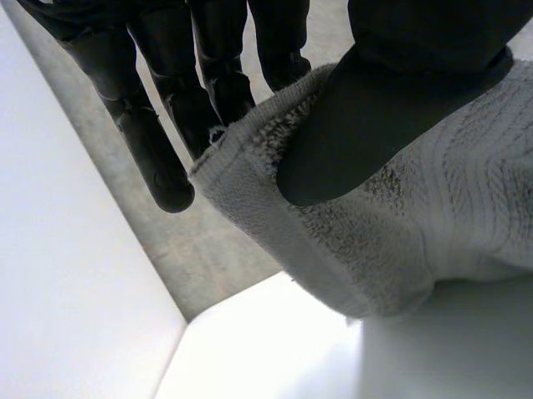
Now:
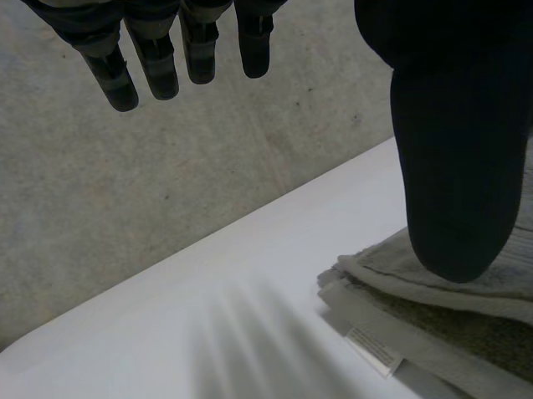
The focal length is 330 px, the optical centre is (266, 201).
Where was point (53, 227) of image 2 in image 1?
[227, 219]
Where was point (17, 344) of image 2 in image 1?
[202, 316]
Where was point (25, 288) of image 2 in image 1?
[206, 270]
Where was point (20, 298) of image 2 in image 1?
[202, 278]
